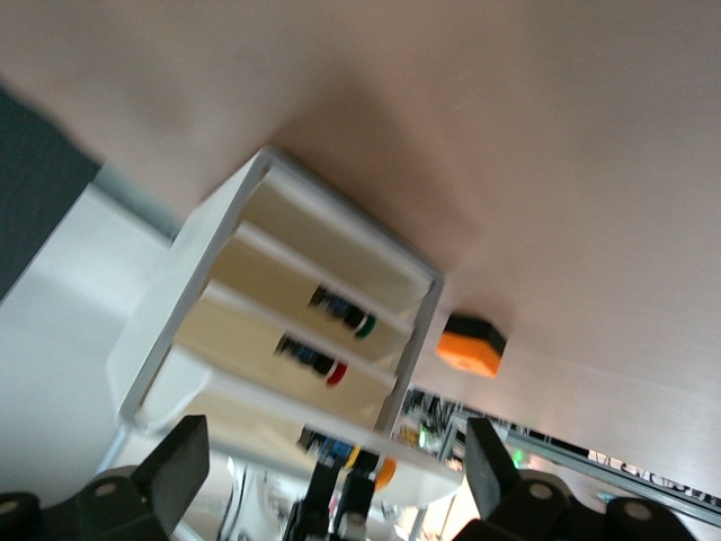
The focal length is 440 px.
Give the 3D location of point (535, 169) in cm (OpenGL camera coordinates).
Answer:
(12.7, 7.8, -32.1)

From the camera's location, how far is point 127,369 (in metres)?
0.42

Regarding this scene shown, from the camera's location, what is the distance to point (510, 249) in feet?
1.44

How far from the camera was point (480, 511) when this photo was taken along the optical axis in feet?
0.40

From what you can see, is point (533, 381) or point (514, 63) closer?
point (514, 63)

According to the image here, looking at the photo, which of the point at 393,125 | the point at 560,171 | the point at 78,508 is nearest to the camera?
the point at 78,508

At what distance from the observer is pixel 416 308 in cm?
56.8

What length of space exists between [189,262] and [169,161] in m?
0.24

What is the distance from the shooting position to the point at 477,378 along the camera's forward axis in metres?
1.03

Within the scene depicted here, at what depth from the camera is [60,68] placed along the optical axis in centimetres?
49.9

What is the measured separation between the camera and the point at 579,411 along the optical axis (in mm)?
917

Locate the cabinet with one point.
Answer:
(170,292)

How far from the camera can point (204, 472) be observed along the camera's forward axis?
14.8cm

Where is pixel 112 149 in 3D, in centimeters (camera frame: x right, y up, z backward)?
(-38.8, 19.4, -66.8)

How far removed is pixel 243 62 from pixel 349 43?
11.1 cm

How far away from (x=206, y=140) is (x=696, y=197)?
1.546 feet

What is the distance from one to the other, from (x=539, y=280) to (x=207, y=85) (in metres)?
0.39

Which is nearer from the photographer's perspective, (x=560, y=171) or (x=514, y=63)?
(x=514, y=63)
